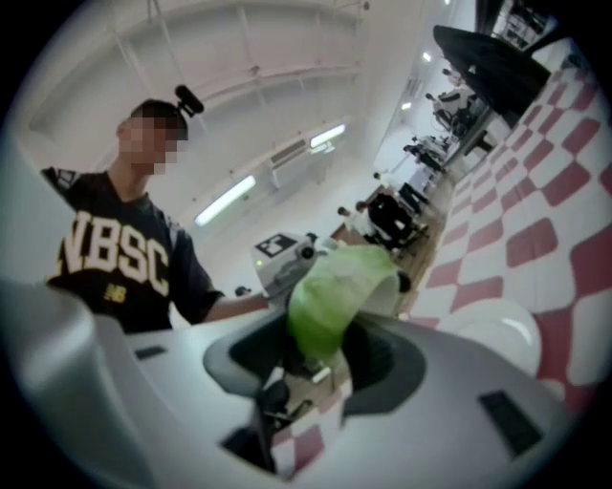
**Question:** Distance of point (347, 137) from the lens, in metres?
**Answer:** 3.895 metres, roughly.

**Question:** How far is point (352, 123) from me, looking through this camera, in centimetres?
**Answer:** About 349.7 centimetres.

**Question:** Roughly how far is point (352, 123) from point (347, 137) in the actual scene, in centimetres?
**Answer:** The distance is about 45.6 centimetres.

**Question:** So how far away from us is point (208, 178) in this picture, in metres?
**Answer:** Looks like 2.166 metres.

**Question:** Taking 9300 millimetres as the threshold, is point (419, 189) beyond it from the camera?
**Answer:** No.

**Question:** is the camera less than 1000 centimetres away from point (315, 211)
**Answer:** Yes.

